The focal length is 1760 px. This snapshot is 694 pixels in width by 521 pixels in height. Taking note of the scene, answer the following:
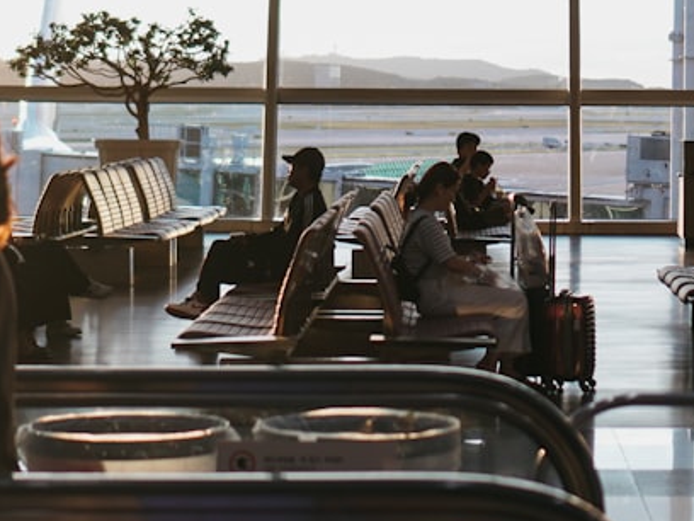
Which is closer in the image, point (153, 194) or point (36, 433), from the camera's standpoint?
point (36, 433)

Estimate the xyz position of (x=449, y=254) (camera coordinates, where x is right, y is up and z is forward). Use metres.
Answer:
(0.51, 0.03, 8.62)

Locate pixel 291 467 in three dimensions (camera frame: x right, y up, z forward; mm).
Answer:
(-128, -488, 4213)

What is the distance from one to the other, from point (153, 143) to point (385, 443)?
535 inches

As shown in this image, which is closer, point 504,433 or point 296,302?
point 504,433

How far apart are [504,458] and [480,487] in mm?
3851

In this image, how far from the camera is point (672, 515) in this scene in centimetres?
629

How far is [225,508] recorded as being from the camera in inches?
112

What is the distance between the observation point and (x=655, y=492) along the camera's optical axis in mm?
6679

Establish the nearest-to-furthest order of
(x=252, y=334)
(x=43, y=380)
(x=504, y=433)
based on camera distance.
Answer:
(x=43, y=380) < (x=504, y=433) < (x=252, y=334)

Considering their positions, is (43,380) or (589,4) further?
(589,4)

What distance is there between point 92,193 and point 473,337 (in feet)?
20.4

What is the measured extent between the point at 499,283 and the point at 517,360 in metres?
0.46

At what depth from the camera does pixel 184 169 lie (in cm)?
2029

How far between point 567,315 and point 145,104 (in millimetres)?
9940

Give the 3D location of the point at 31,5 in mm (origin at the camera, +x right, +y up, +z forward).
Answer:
(-3604, 2922, 20430)

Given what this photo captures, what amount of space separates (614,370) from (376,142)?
1086 centimetres

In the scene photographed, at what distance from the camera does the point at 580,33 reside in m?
19.9

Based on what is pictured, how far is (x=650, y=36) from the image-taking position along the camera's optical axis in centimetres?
2001

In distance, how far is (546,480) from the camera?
191 inches

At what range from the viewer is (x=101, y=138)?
19.3 metres

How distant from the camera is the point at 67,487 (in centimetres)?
286

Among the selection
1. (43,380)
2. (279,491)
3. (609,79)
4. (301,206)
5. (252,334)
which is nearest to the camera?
(279,491)
